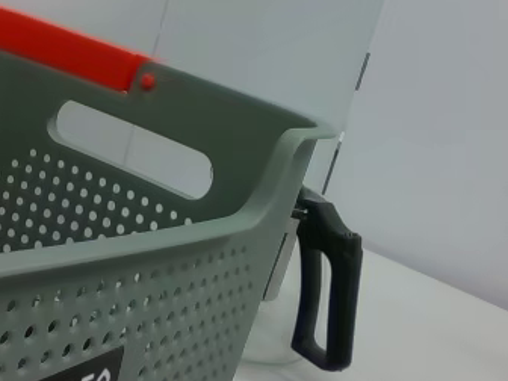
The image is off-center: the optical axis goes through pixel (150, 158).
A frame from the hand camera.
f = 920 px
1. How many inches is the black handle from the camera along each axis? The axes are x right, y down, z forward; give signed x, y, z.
(4.4, 1.9, 23.6)
